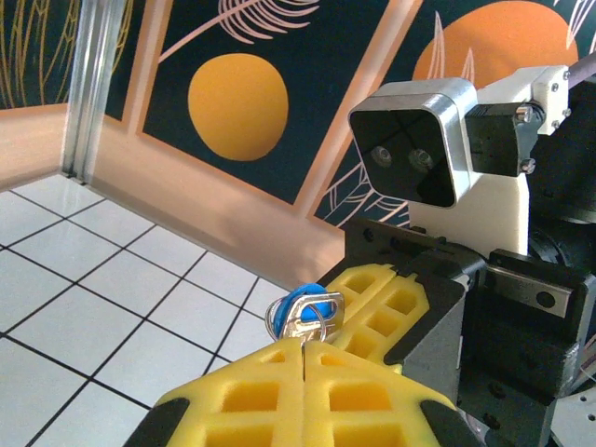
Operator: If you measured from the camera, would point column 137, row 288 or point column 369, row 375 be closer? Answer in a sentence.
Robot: Of point column 137, row 288 and point column 369, row 375, the shallower in depth is point column 369, row 375.
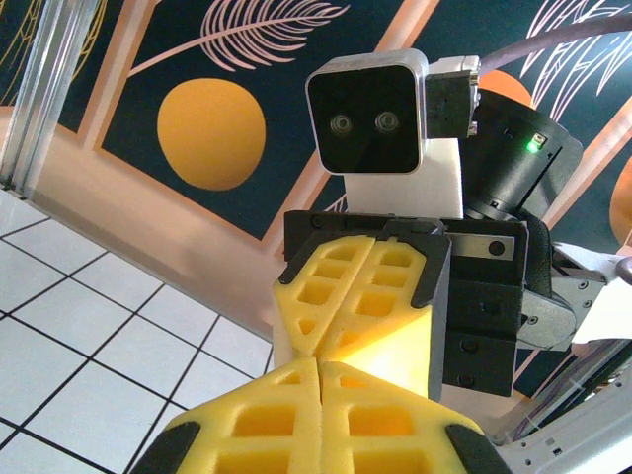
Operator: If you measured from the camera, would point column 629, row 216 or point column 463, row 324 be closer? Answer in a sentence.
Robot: Of point column 629, row 216 and point column 463, row 324, the shallower in depth is point column 463, row 324.
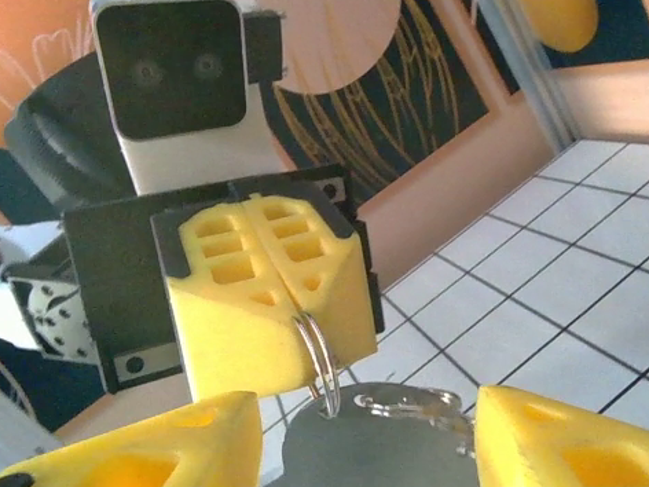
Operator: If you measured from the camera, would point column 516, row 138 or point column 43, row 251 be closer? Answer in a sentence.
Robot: Of point column 516, row 138 and point column 43, row 251, the shallower in depth is point column 43, row 251.
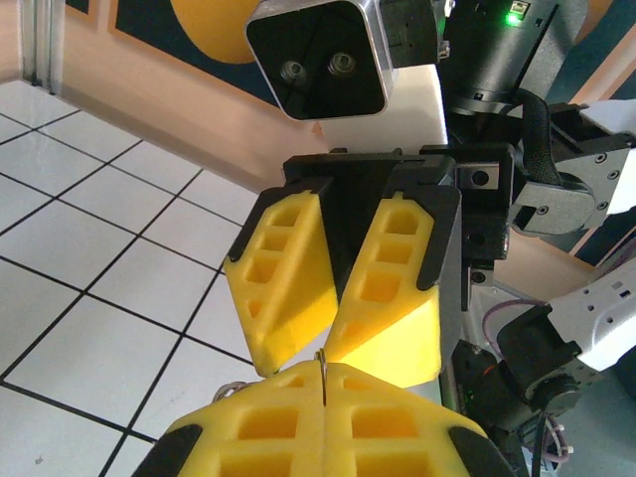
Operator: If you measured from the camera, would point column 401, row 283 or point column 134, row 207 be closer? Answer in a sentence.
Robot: Of point column 401, row 283 and point column 134, row 207, the shallower in depth is point column 401, row 283.
